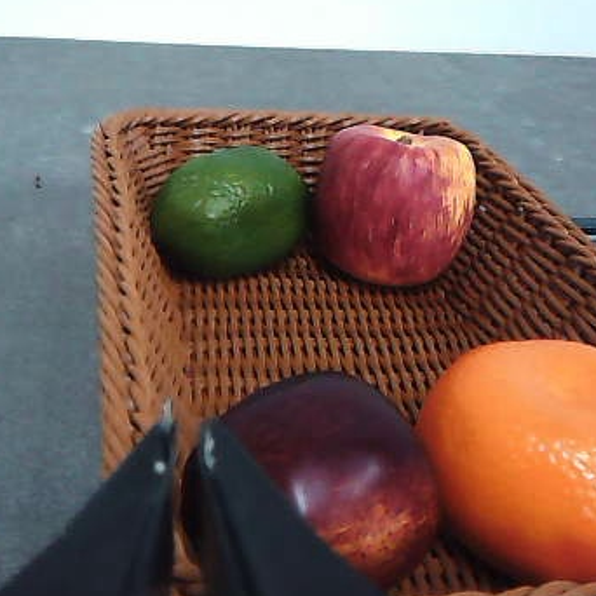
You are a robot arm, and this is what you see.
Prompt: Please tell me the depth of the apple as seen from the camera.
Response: 0.336 m

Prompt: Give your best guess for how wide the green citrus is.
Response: 0.072 m

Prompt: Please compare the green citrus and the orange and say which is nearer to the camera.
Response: the orange

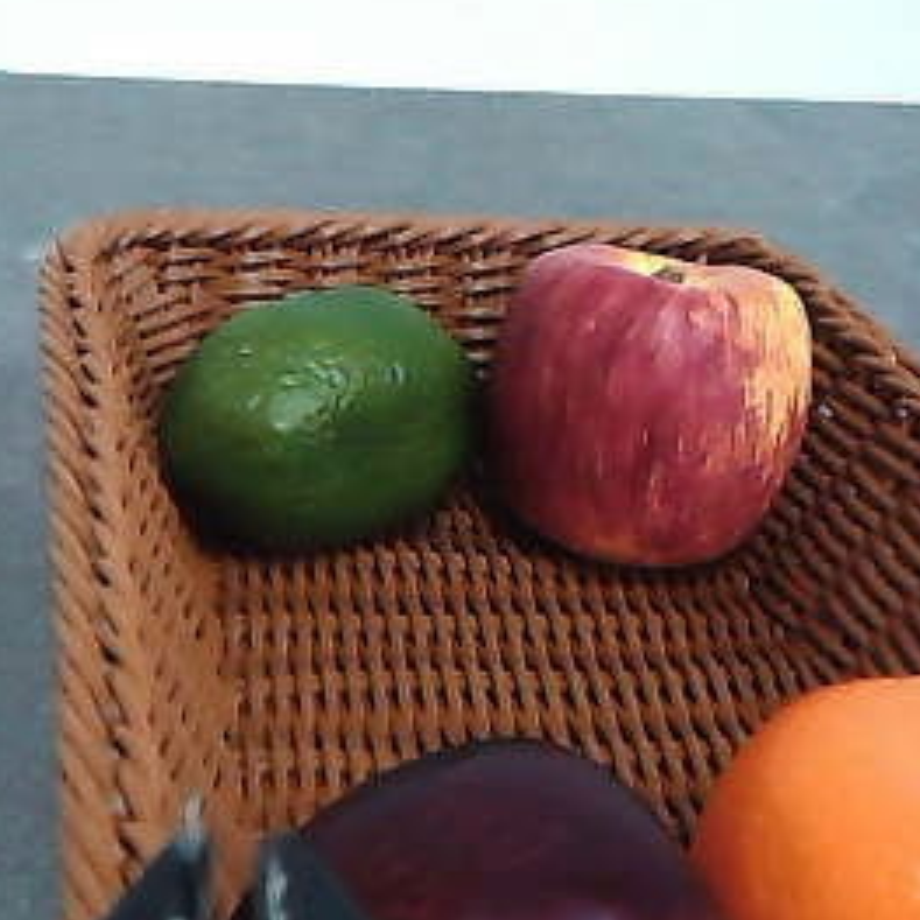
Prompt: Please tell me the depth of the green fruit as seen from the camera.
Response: 0.339 m

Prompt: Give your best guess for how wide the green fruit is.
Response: 0.073 m

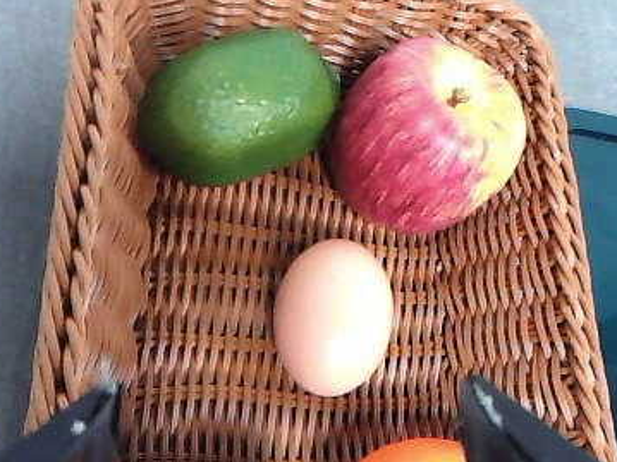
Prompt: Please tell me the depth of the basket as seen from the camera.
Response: 0.293 m

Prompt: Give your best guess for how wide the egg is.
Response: 0.043 m

